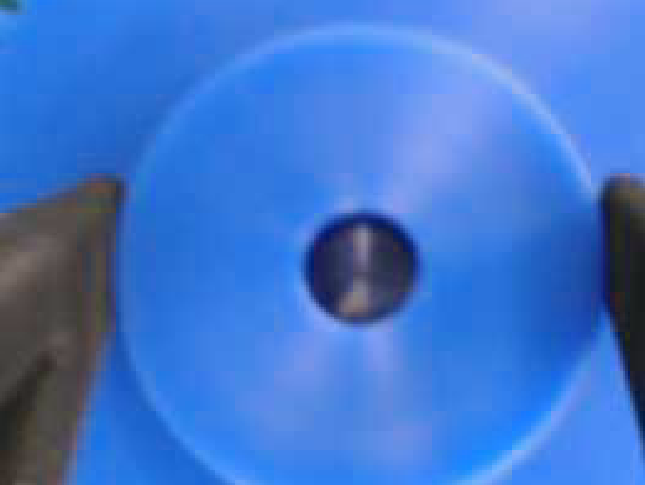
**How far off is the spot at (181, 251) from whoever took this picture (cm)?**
16.1 cm

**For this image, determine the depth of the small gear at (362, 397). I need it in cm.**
16.1 cm

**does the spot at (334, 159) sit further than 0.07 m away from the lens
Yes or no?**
yes

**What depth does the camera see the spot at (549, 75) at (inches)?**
6.5 in

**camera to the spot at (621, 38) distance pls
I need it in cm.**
16.3 cm

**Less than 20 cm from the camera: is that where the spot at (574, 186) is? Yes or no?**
yes

